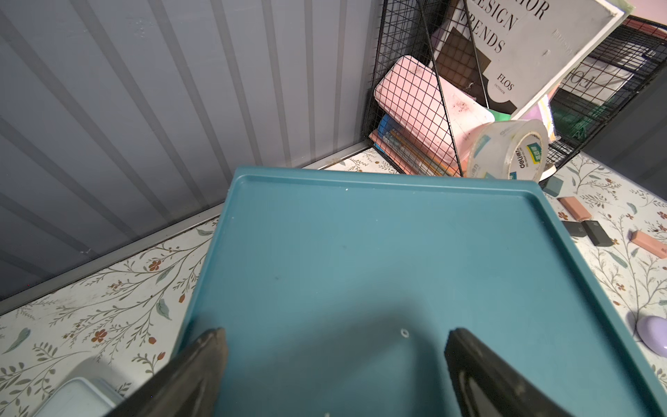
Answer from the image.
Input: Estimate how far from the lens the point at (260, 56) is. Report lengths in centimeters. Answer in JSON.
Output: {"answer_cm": 31.4}
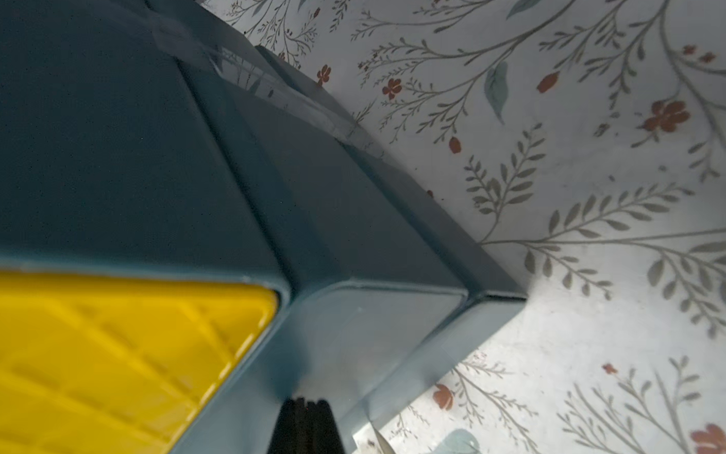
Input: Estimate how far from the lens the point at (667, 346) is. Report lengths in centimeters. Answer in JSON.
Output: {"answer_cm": 15.0}
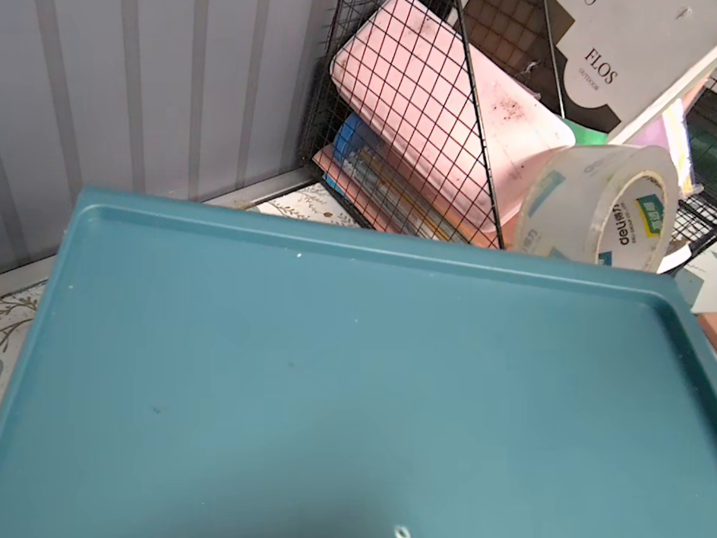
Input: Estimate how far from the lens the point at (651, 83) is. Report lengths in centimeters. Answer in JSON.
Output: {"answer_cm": 39.2}
